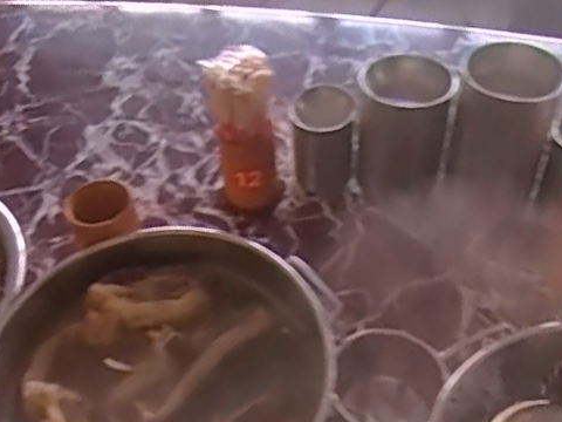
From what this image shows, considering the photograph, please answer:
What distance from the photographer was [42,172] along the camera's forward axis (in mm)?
1020

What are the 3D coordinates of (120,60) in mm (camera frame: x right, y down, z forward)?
(-293, -274, 1212)

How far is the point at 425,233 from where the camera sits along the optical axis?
3.092ft

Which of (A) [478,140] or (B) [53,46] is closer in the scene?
(A) [478,140]

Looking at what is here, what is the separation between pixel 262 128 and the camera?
881mm

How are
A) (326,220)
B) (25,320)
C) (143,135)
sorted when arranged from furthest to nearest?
(143,135)
(326,220)
(25,320)

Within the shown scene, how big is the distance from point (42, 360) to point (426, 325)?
1.489ft

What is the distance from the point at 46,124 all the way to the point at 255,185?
1.318 feet

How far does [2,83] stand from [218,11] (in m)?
0.433

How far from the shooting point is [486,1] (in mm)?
2478

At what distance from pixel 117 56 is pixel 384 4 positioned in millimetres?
1606

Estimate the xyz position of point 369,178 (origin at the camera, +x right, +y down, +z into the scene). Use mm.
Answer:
(124, -45, 951)

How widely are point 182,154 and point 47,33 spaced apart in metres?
0.474

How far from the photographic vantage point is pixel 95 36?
1.278 metres

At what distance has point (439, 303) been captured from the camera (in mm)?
844

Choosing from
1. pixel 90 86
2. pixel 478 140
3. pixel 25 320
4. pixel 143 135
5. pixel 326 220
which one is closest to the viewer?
pixel 25 320

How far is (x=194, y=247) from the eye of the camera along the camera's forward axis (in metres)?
0.750

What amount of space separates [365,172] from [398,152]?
0.063 m

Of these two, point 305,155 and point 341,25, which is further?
point 341,25

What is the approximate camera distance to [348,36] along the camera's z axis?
4.018 ft

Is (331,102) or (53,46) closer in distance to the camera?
(331,102)

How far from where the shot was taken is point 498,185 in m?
0.881

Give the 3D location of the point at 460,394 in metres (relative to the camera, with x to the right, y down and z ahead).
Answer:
(0.169, 0.173, 0.640)
